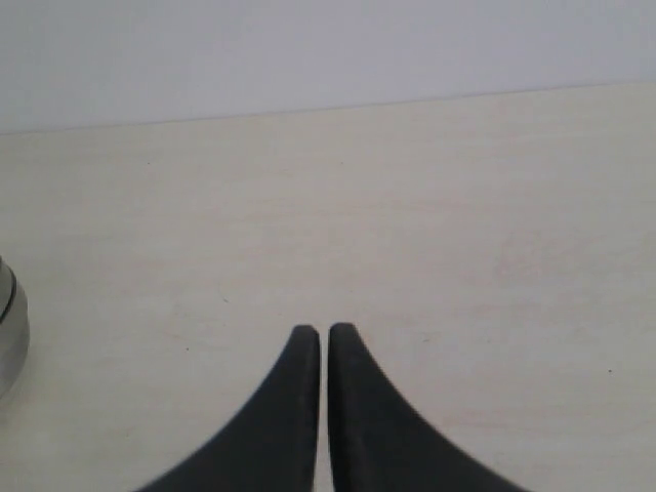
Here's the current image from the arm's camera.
sensor-to-spot at (644, 96) distance	0.589 m.
the spot at (551, 337) depth	0.332 m.
viewer distance to the spot at (406, 457)	0.067 m.
the spot at (543, 19) distance from viewpoint	0.599 m.
depth of the spot at (549, 204)	0.446 m.
